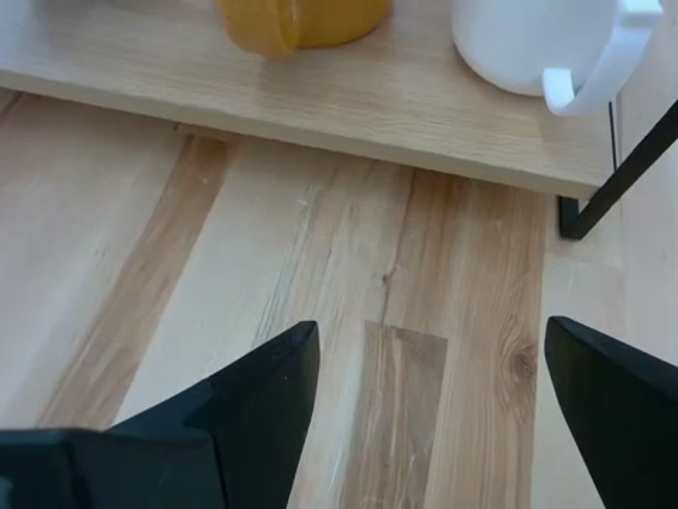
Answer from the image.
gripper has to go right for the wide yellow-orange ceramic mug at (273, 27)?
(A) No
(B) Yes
A
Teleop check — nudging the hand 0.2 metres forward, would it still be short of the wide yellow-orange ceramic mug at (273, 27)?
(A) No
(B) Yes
A
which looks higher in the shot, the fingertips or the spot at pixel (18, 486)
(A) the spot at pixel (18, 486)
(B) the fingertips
B
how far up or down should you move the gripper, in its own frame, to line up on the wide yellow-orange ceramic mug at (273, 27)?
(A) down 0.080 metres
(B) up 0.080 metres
B
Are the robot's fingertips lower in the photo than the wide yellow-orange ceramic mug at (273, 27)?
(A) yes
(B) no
A
